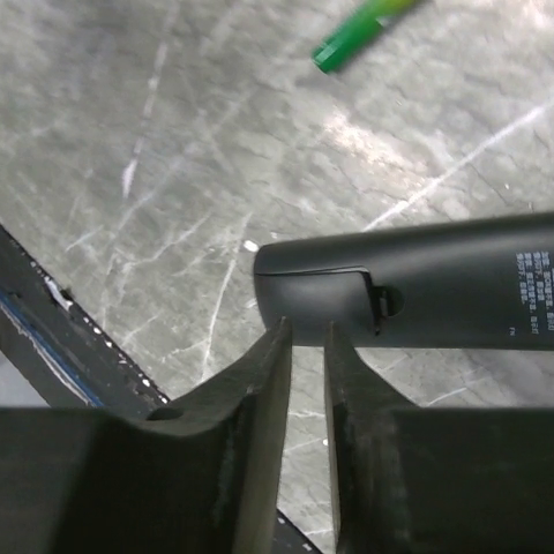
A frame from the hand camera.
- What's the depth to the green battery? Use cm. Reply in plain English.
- Approximately 16.2cm.
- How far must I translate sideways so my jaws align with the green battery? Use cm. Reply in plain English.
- Close to 1.0cm to the right.
